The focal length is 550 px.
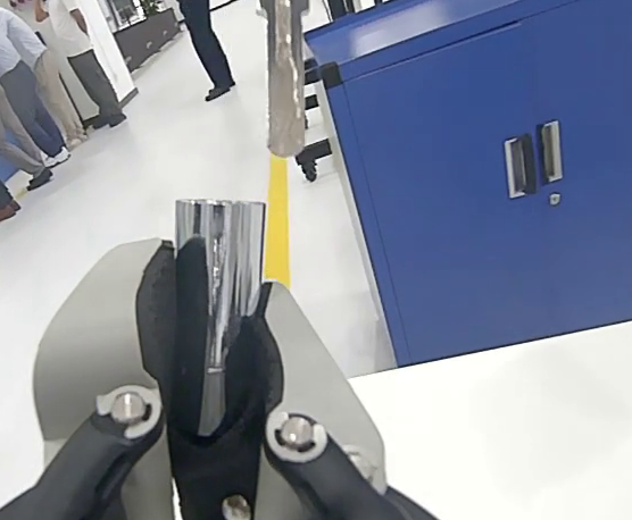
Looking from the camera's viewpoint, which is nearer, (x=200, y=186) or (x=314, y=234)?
(x=314, y=234)

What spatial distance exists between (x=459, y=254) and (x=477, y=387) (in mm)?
636

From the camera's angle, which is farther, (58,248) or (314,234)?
(58,248)

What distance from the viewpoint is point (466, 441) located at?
46.5 cm

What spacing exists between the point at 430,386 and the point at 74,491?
48.5 centimetres

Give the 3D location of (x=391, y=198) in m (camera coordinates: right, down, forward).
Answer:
(0.136, -0.112, 1.046)

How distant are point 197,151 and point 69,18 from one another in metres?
2.690

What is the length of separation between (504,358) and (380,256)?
22.75 inches

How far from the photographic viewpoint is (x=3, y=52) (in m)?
4.431

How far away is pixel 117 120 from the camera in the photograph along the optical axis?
5493 mm

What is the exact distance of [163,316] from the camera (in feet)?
0.352

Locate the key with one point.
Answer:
(285,64)

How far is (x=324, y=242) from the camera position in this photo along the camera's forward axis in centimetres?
211.8

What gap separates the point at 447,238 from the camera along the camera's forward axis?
1.100 metres

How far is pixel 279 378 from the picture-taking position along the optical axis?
9.9 cm

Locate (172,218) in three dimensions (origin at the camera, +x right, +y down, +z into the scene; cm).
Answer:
(-75.1, -22.0, 280.6)

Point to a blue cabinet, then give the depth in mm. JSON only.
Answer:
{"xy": [521, 144], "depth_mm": 1027}

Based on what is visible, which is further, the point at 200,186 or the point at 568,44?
the point at 200,186

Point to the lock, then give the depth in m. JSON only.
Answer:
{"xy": [218, 258], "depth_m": 0.108}

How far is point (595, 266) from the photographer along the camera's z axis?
1180 mm
